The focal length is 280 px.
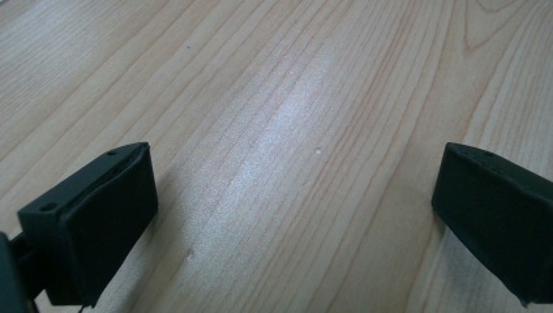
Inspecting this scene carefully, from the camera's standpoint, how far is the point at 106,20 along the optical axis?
12.8 centimetres

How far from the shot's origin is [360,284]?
0.089m

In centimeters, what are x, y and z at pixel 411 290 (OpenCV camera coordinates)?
(4.2, 4.2, 8.8)

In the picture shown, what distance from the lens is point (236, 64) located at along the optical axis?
0.393 ft

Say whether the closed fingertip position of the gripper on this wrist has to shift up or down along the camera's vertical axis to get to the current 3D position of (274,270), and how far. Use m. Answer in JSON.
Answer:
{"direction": "down", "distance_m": 0.034}

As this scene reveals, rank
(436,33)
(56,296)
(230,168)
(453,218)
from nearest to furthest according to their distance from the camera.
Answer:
(56,296)
(453,218)
(230,168)
(436,33)

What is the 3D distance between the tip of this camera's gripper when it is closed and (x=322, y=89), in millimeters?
31

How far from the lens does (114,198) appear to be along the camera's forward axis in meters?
0.066

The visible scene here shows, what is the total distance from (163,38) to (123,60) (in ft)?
0.065

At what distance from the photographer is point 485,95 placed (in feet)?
0.380

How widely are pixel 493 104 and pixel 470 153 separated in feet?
0.184

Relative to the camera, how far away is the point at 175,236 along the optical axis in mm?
93

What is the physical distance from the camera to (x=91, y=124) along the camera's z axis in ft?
0.355

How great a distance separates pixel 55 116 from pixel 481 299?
163 millimetres

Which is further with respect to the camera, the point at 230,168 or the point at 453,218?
the point at 230,168

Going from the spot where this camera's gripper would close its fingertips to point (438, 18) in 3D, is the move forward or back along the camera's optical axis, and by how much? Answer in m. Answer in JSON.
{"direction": "forward", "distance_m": 0.020}

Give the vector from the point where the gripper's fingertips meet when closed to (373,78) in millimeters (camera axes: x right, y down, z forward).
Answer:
(31, -34, 6)

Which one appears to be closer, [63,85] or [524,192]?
[524,192]

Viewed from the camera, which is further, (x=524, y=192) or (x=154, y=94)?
(x=154, y=94)

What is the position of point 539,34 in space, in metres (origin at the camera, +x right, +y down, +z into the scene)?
(0.120, -0.056, 0.129)

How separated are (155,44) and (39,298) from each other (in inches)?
3.92

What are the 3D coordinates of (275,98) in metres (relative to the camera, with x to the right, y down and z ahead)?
(0.000, -0.023, 0.114)

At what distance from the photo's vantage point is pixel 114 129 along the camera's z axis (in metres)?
0.108

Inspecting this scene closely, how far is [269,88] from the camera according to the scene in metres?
0.116

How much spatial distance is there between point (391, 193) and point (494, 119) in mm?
55

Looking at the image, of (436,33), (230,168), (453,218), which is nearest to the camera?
(453,218)

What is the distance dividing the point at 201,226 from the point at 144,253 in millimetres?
20
